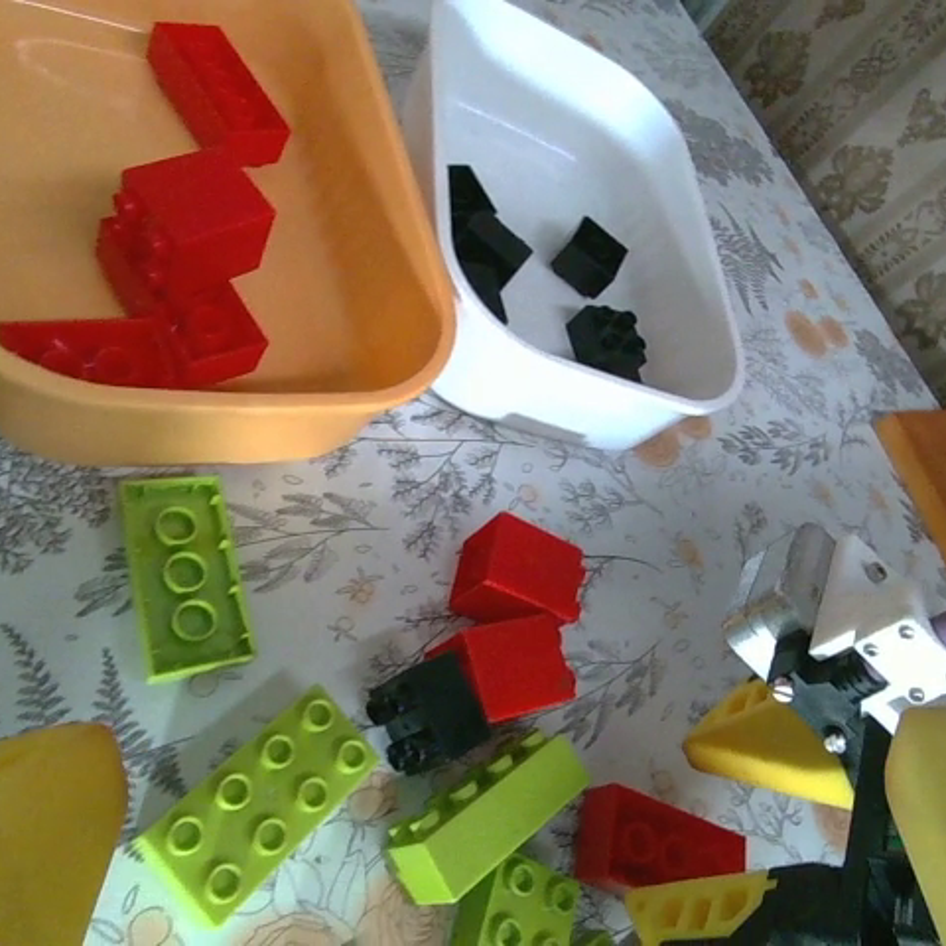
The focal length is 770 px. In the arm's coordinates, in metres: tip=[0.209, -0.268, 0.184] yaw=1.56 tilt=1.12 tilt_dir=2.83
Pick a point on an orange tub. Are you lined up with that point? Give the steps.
Orange tub: pixel (24, 99)
Spot straight below the gripper: (212, 874)
Gap right in the image ≈ -0.123 m
Gap up in the image ≈ 0.265 m
Image right, in the arm's axes = (cos(yaw), sin(yaw)) = (cos(1.56), sin(1.56)) = (0.011, 1.000)
Image up, in the arm's axes = (-sin(yaw), cos(yaw)) = (-1.000, 0.011)
Move = gap right · image right + gap up · image up = -0.123 · (0.011, 1.000) + 0.265 · (-1.000, 0.011) = (-0.266, -0.120) m
Goal = tip + move = (0.209, -0.268) + (-0.266, -0.120) = (-0.057, -0.388) m
Length of the move = √((-0.266)² + (-0.120)²) = 0.292 m
Lined up (within 0.02 m)? 0.292 ≥ 0.02, so no
